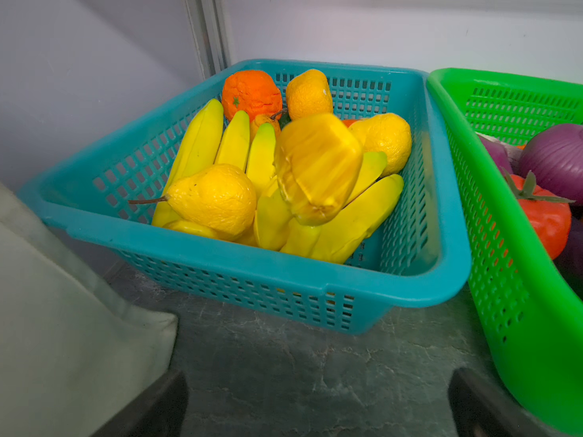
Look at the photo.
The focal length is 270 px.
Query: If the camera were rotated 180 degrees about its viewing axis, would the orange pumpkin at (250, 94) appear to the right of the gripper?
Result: yes
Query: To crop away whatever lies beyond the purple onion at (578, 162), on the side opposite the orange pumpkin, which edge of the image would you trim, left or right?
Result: right
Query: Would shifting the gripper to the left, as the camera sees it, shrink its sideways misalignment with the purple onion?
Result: no
